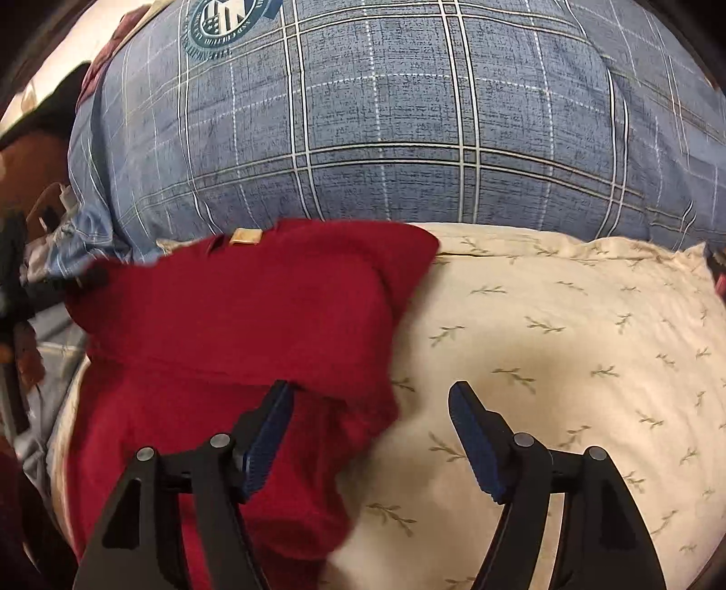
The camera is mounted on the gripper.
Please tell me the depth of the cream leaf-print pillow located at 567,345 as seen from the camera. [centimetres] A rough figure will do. 14cm
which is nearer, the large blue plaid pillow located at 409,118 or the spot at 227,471 the spot at 227,471
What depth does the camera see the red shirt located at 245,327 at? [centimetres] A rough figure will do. 18cm
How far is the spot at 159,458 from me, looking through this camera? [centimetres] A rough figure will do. 6cm
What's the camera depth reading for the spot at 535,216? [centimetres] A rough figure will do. 22cm
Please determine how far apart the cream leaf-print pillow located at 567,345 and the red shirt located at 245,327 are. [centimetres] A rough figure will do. 21cm
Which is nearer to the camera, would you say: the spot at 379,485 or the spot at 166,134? the spot at 379,485
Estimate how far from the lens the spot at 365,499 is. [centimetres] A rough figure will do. 12cm
